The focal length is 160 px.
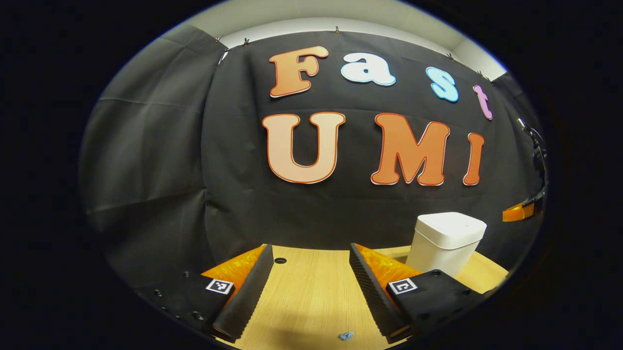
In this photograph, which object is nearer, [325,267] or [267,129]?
[325,267]

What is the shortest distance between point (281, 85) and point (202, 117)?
0.40 meters

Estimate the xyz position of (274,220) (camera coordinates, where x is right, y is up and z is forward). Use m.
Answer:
(-0.165, -0.231, 0.669)

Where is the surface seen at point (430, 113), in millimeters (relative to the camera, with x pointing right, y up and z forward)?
(530, 318, 502)

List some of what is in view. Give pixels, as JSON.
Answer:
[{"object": "small bluish scrap", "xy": [346, 336]}, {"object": "light wooden desktop", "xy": [311, 298]}, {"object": "white square plastic garbage bin", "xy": [446, 241]}]

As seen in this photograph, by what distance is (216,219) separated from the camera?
568 millimetres

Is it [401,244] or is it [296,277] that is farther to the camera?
[401,244]

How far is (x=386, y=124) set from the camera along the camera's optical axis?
54.3cm

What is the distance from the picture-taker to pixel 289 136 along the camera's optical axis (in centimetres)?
61.7

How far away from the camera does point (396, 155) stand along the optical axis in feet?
1.81

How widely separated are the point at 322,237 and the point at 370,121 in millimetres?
593

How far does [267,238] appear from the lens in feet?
2.23

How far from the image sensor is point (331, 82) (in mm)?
576

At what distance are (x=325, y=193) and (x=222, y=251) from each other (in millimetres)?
563

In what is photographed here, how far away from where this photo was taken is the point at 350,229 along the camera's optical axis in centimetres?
62.3

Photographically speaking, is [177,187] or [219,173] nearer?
[177,187]

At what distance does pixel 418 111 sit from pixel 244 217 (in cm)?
93.5

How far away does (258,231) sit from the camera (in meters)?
0.68
